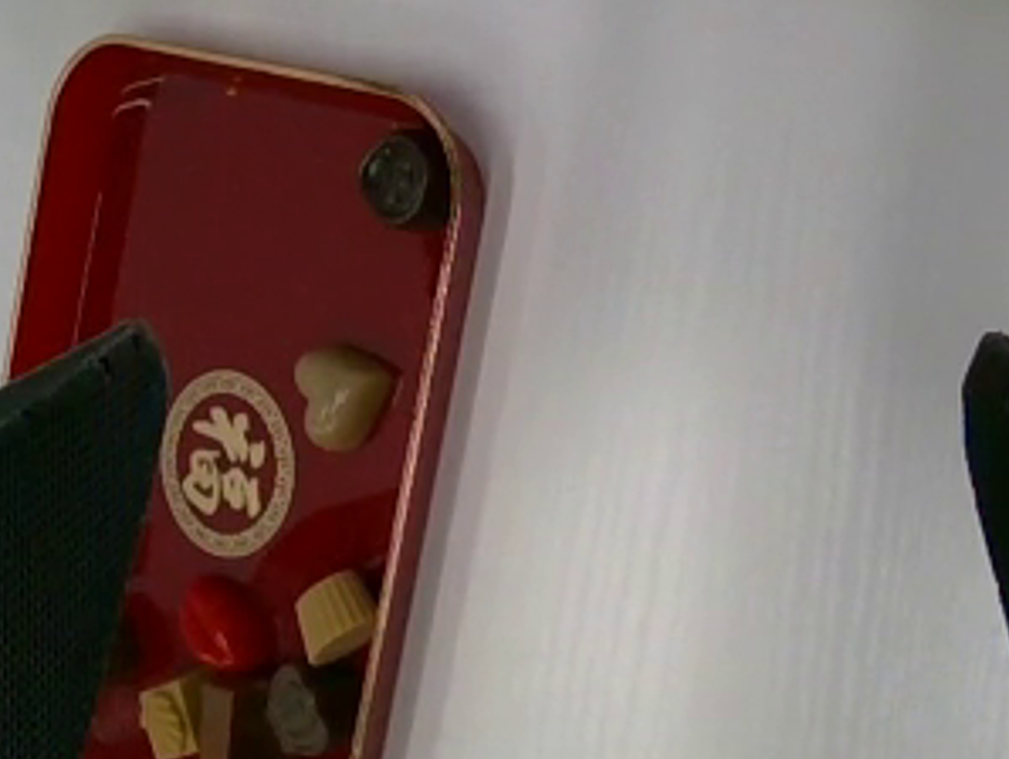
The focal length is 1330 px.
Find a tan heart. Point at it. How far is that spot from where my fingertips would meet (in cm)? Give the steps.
Where the fingertips would meet: at (559, 362), depth ≈ 14.9 cm
Tan heart: at (343, 381), depth ≈ 36.3 cm
Forward = object depth − fingertip depth = 36.3 − 14.9 = 21.4 cm
Right of the fingertips ≈ -6.3 cm
Down from the fingertips ≈ 3.1 cm
Total distance = √(forward² + right² + down²) = √(21.4² + (-6.3)² + 3.1²) = 22.5 cm
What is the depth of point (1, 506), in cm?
10.8
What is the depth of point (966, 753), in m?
0.284
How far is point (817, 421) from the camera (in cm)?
30.6
